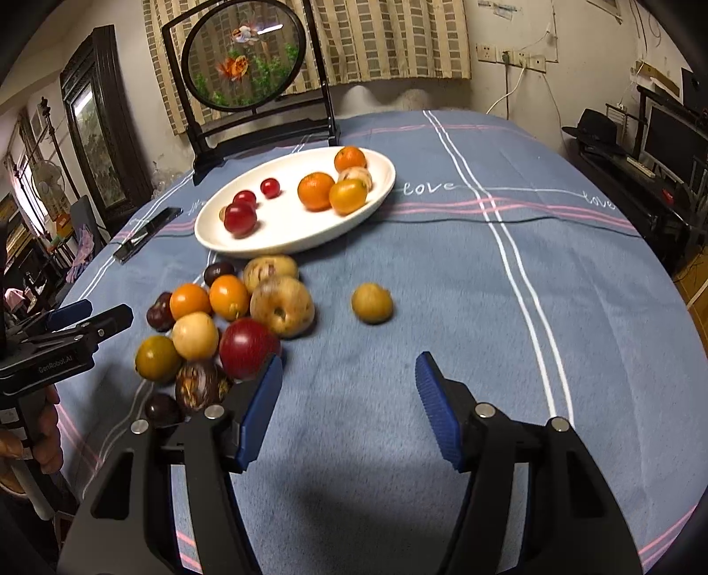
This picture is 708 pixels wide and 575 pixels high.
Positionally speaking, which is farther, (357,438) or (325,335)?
(325,335)

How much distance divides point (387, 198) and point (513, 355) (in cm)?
22.1

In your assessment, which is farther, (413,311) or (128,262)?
(128,262)

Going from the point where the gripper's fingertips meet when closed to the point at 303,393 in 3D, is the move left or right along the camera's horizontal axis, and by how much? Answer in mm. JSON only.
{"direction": "left", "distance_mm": 30}

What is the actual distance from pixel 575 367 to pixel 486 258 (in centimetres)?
11.9

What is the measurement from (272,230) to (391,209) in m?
0.13

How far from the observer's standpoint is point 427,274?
212mm

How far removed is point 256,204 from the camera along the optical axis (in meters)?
0.35

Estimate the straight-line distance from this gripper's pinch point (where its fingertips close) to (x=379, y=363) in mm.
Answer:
42

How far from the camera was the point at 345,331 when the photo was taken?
18.9cm

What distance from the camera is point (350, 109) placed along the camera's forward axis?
1.01m

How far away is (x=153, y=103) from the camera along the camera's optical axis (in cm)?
96.0

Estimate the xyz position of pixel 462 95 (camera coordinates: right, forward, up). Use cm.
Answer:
(47.5, 87.2, 82.5)

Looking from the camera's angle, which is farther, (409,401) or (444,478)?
(409,401)

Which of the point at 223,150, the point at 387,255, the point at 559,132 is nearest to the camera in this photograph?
the point at 387,255

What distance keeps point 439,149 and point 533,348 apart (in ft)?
1.16

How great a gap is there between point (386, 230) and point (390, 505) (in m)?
0.23

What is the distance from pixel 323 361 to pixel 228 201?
296 millimetres

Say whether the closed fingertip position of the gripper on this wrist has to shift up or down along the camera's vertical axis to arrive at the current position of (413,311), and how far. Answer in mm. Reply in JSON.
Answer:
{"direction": "up", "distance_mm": 21}

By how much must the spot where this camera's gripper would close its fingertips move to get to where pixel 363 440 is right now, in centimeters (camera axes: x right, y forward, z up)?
(0.6, 0.5, -4.7)

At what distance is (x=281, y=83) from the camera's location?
45.0cm

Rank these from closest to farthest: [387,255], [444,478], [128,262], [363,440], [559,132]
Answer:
[444,478], [363,440], [387,255], [128,262], [559,132]

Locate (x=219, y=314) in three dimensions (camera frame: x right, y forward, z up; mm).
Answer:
(-107, 205, -21)

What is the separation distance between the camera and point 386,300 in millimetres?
182

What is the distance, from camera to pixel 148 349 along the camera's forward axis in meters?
0.16

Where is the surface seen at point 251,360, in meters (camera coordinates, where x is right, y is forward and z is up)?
(-0.060, 0.153, -0.043)

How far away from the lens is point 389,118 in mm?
563
